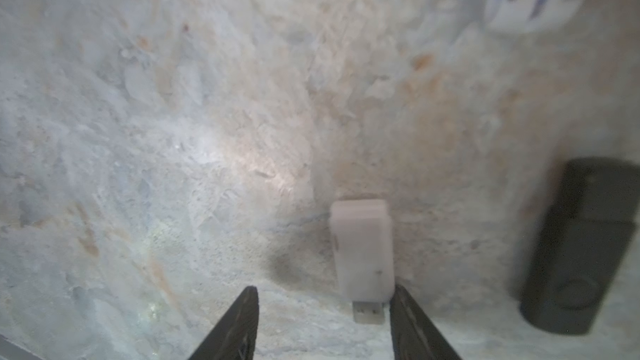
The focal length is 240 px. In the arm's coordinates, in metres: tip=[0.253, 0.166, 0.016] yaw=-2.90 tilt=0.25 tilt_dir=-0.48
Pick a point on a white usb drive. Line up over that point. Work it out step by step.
White usb drive: pixel (361, 248)
Where the gripper would land: (327, 284)
Offset right in the image ≈ 0.013 m
Offset up in the image ≈ 0.025 m
Image right, in the arm's axes = (cos(yaw), sin(yaw)) = (cos(-2.90), sin(-2.90)) = (-0.971, -0.239)
Image up, in the arm's axes = (-sin(yaw), cos(yaw)) = (0.239, -0.971)
Move = offset right · image right + offset up · image up = 0.013 · (-0.971, -0.239) + 0.025 · (0.239, -0.971) = (-0.007, -0.027) m
Goal = tip + move = (0.253, 0.166) + (-0.007, -0.027) = (0.246, 0.139) m
Distance to move = √((-0.007)² + (-0.027)²) = 0.028 m
Lined up already (within 0.02 m)? 0.028 ≥ 0.02, so no
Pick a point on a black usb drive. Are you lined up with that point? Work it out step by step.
Black usb drive: pixel (580, 241)
Where the gripper would land: (327, 284)
Offset right in the image ≈ 0.076 m
Offset up in the image ≈ 0.036 m
Image right, in the arm's axes = (cos(yaw), sin(yaw)) = (cos(-2.90), sin(-2.90)) = (-0.971, -0.239)
Image up, in the arm's axes = (-sin(yaw), cos(yaw)) = (0.239, -0.971)
Move = offset right · image right + offset up · image up = 0.076 · (-0.971, -0.239) + 0.036 · (0.239, -0.971) = (-0.065, -0.053) m
Goal = tip + move = (0.253, 0.166) + (-0.065, -0.053) = (0.188, 0.113) m
Distance to move = √((-0.065)² + (-0.053)²) = 0.084 m
Lined up (within 0.02 m)? 0.084 ≥ 0.02, so no
